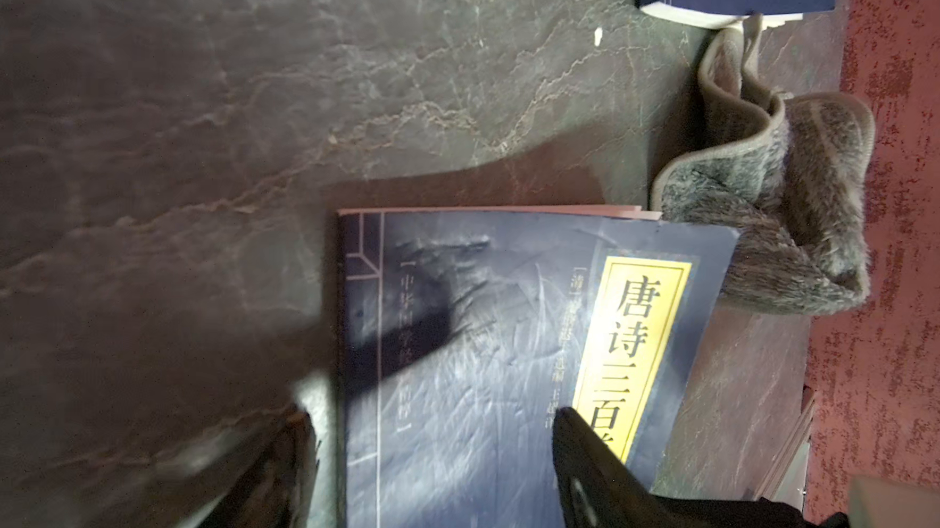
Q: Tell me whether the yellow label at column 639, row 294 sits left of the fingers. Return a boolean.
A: False
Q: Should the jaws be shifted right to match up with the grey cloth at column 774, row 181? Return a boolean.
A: True
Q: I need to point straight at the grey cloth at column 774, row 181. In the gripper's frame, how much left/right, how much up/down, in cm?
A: You'd move 17.8 centimetres right and 2.2 centimetres up.
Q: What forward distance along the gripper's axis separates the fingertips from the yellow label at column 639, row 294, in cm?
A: Approx. 3.6 centimetres.
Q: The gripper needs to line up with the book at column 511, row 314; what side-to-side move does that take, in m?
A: Something like 0.024 metres right.
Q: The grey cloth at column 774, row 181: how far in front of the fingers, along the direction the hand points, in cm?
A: Still 11.5 centimetres.
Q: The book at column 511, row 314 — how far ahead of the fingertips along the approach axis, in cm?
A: Roughly 2.7 centimetres.
